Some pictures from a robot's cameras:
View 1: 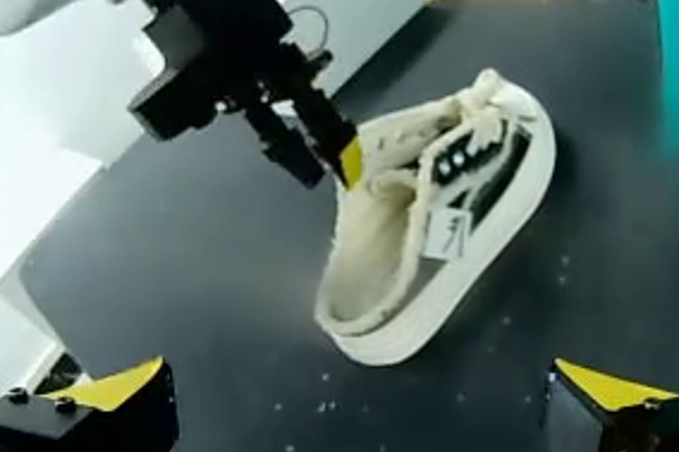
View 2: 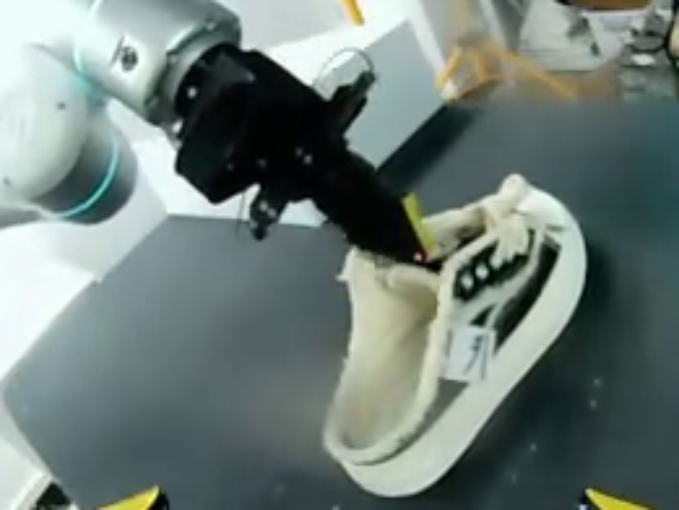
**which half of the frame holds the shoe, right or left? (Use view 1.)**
right

